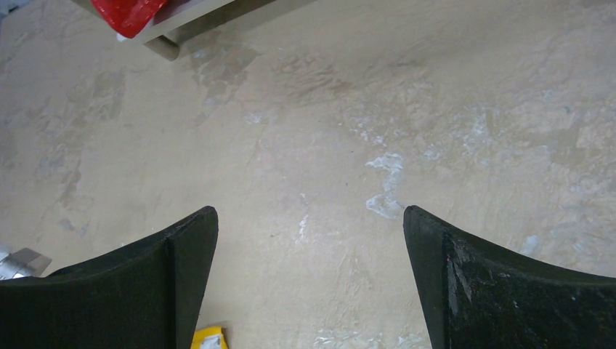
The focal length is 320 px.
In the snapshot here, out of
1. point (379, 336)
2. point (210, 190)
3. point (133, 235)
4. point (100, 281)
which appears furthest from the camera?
point (133, 235)

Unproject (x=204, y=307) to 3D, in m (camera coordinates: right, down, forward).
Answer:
(-0.119, 0.138, 0.341)

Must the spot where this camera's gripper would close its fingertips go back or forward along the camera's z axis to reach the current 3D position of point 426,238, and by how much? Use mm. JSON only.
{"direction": "back", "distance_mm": 29}

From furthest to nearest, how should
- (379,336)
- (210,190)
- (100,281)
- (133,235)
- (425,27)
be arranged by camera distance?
1. (133,235)
2. (210,190)
3. (425,27)
4. (379,336)
5. (100,281)

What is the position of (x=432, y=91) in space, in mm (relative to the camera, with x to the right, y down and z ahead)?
(105, -78, 279)

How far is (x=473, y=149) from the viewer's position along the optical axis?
0.26 metres

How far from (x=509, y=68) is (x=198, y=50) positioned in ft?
1.15

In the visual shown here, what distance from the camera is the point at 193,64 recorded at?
40.3cm

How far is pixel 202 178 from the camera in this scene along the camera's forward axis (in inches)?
14.51

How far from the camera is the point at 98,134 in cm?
46.0

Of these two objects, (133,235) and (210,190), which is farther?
(133,235)

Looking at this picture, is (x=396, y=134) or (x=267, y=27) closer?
(x=396, y=134)

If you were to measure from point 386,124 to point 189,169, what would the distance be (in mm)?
235

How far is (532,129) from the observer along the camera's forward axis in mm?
244

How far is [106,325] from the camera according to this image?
7.0 centimetres

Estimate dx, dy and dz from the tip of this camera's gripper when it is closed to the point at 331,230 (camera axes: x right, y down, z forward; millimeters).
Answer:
(18, 32, 147)

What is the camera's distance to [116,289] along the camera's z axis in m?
0.07

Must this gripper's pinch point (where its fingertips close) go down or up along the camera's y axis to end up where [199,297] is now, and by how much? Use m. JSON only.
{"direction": "down", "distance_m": 0.032}

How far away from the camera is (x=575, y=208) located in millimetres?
226

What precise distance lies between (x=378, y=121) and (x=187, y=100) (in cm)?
24.6

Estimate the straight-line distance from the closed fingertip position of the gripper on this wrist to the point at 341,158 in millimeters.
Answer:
161

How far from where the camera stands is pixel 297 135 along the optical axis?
0.33m

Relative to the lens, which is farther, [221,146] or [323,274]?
[221,146]

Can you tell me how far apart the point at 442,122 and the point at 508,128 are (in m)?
0.05

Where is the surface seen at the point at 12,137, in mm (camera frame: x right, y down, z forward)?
(-538, -75, 557)

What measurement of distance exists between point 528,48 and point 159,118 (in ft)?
1.35

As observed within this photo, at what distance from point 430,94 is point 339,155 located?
9.8 cm
